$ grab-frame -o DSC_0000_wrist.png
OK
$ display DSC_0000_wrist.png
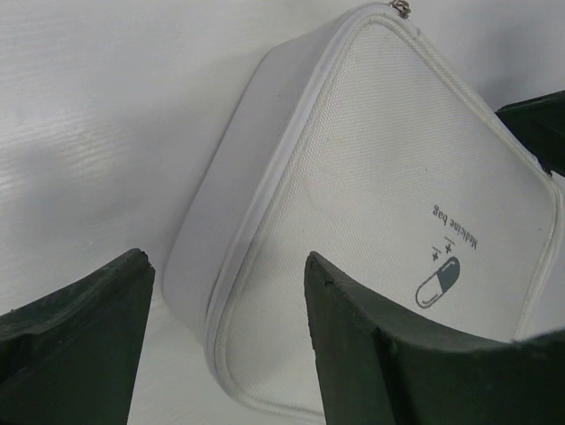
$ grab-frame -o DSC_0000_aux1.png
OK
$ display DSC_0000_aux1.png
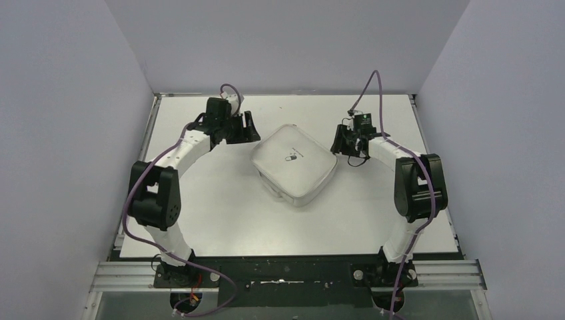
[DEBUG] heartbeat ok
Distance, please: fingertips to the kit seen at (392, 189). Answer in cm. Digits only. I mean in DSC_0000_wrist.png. 11.5
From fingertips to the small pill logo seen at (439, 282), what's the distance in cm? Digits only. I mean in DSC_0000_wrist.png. 15.6
